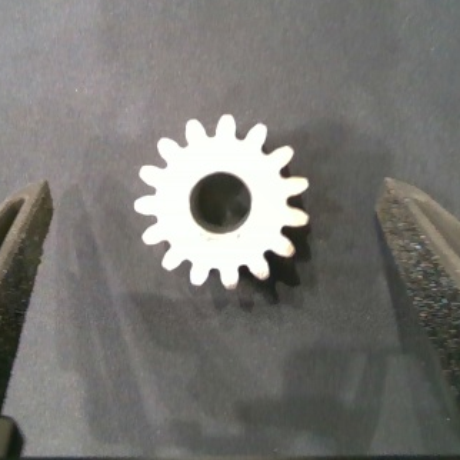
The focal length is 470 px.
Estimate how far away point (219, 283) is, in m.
0.139
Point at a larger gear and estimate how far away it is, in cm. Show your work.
Position in the image: (217, 229)
Edges: (221, 119), (221, 277)
Span in pixels = 277 - 119 = 158 px
Physical span ≈ 3.8 cm
Depth = focal length * physical span / span in pixels = 470 * 3.8 / 158 = 11.3 cm
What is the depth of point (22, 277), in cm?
10.1
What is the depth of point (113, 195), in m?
0.142
